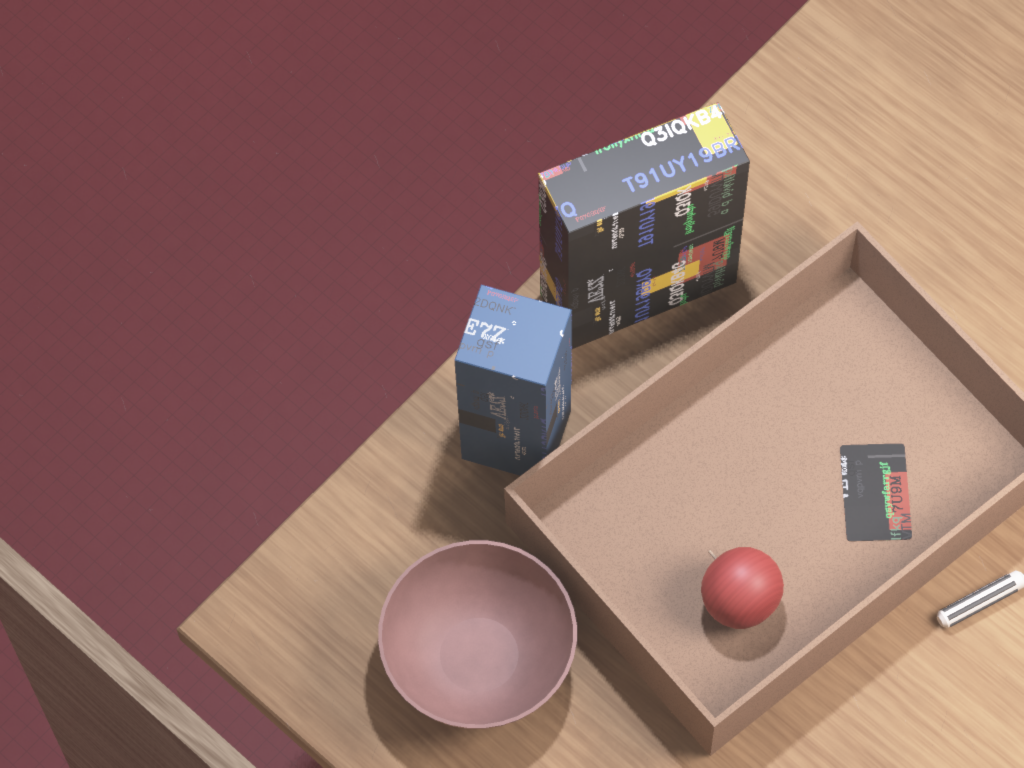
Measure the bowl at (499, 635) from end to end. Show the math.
Actual size: about 15.8 cm
Edge pixels: (378, 635), (576, 635)
Size in pixels = 576 - 378 = 198 px
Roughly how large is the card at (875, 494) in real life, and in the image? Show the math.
Actual size: about 8.4 cm
Edge pixels: (872, 444), (879, 540)
Size in pixels = sqrt((879 - 872)^2 + (540 - 444)^2) = 96 px
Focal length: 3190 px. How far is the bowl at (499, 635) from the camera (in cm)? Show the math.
Distance from the camera = focal length * actual size / size in pixels = 3190 * 15.8 / 198 = 254.6 cm
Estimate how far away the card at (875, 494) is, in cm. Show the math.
Distance from the camera = focal length * actual size / size in pixels = 3190 * 8.4 / 96 = 279.1 cm
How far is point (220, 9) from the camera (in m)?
3.570
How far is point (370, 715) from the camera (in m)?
2.575
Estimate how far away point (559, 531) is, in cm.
263.5
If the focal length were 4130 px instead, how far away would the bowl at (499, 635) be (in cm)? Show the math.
Distance from the camera = focal length * actual size / size in pixels = 4130 * 15.8 / 198 = 329.6 cm
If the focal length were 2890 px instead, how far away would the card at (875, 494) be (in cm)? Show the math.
Distance from the camera = focal length * actual size / size in pixels = 2890 * 8.4 / 96 = 252.9 cm
